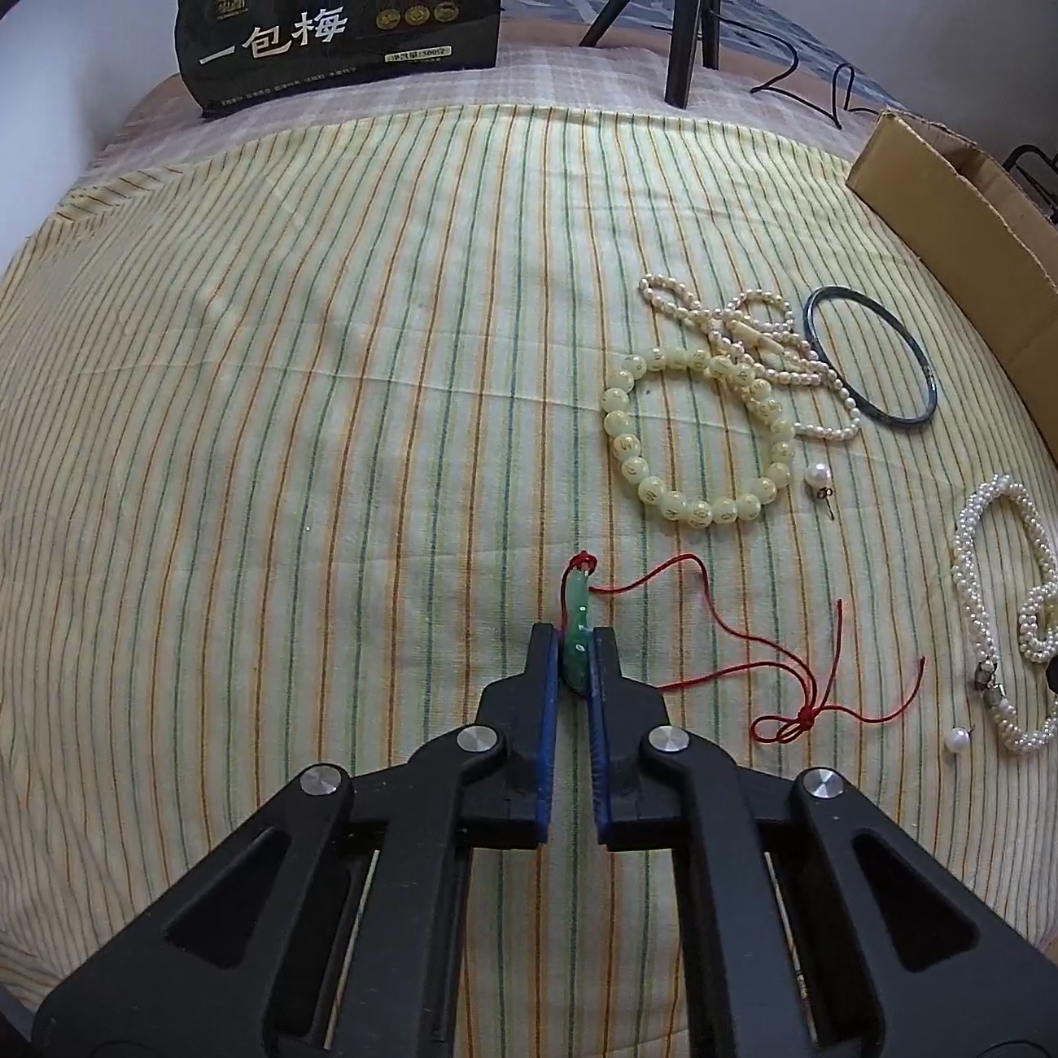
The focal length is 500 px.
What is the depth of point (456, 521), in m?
0.13
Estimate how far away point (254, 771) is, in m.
0.10
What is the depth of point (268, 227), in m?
0.16
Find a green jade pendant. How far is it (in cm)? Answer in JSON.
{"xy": [577, 618], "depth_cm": 12.1}
